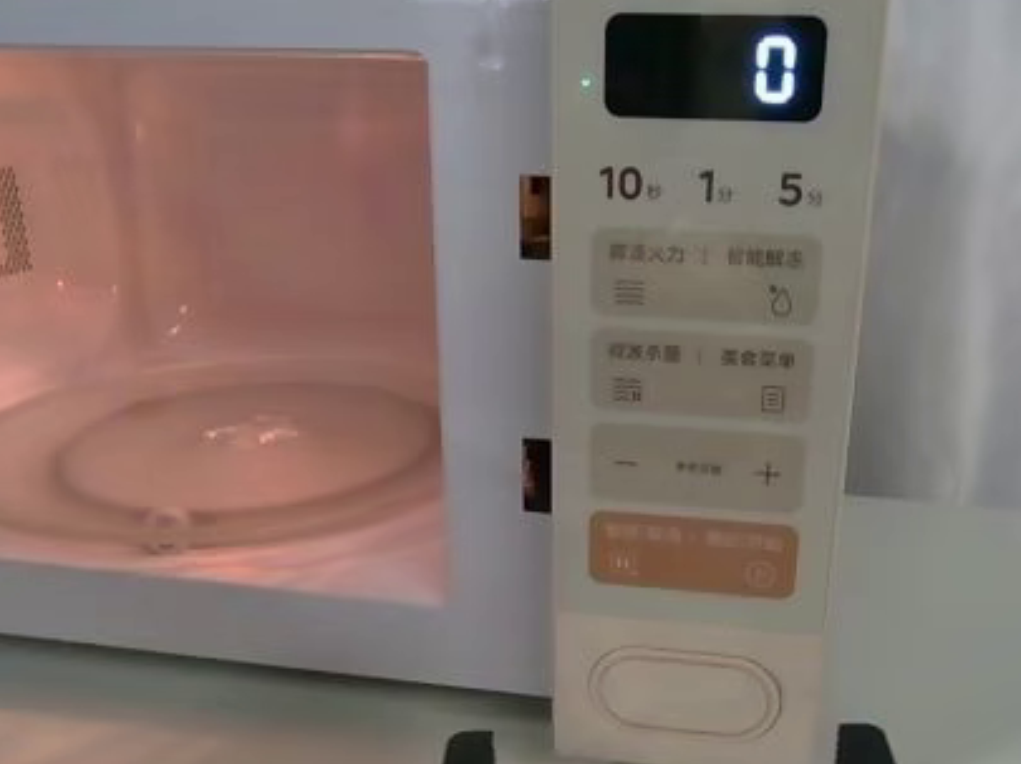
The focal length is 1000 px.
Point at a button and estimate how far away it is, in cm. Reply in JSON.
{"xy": [651, 689], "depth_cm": 29.6}
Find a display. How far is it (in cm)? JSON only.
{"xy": [674, 66], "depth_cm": 23.8}
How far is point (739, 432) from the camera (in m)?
0.266
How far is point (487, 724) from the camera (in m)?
0.346
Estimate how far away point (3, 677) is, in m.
0.362
